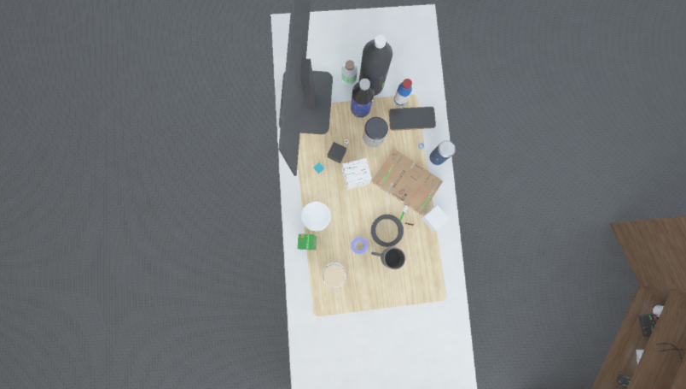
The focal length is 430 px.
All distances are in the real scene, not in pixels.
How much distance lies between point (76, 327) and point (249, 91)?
1.368 m

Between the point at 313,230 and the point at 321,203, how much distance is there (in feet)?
0.299

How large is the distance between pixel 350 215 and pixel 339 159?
0.188m

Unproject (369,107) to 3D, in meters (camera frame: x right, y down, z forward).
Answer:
(0.083, -0.278, 1.365)

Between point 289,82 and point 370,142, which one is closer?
point 289,82

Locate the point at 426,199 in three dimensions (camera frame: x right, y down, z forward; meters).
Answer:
(0.272, 0.017, 1.401)

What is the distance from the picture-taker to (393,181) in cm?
140.7

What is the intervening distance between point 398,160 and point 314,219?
339mm

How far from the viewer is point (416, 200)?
1400mm

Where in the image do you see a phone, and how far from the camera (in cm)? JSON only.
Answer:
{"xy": [412, 118], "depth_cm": 144.3}

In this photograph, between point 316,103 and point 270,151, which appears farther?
point 270,151

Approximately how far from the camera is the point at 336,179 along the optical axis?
1.421m

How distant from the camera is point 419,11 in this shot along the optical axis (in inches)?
59.18

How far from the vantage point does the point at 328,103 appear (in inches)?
56.80

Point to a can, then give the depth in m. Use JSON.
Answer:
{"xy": [442, 152], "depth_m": 1.303}

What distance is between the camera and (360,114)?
1.410 m

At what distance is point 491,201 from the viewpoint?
208.0 cm

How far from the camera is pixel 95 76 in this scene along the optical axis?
6.983ft

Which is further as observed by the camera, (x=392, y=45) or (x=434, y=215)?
(x=392, y=45)

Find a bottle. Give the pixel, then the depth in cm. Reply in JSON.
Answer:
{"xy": [376, 62], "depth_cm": 121.7}
